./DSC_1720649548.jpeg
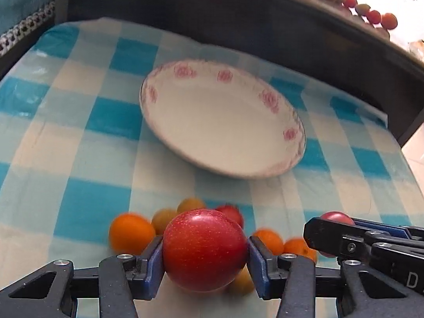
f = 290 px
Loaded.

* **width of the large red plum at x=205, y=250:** 40 mm.
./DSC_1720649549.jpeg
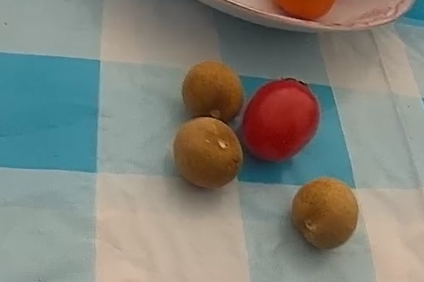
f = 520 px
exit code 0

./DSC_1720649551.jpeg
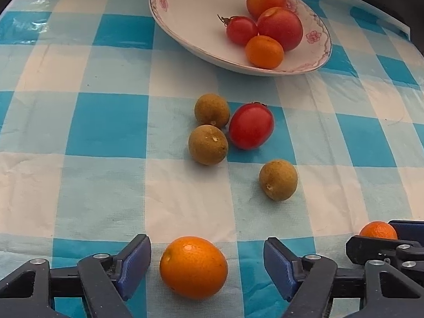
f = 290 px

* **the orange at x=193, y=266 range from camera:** 137 mm.
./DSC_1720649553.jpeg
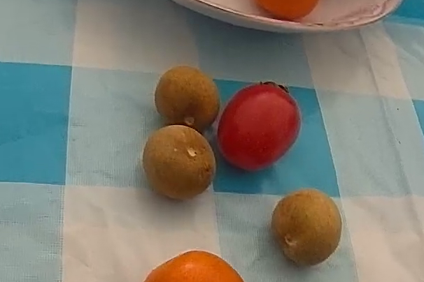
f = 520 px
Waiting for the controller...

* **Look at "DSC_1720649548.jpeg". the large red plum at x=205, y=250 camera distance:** 129 mm.
